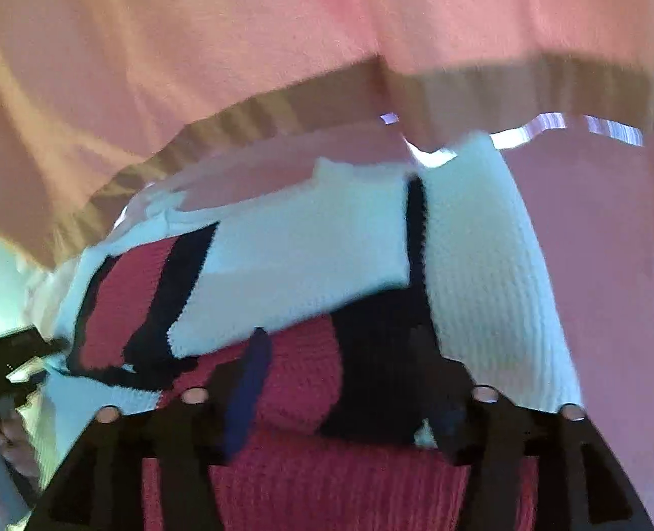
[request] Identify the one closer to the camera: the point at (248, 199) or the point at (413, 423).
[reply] The closer one is the point at (413, 423).
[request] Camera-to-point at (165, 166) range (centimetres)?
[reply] Maybe 34.6cm.
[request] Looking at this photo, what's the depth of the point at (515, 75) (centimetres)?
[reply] 18.1cm or so.
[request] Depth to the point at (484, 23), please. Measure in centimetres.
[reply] 15.2cm or so.
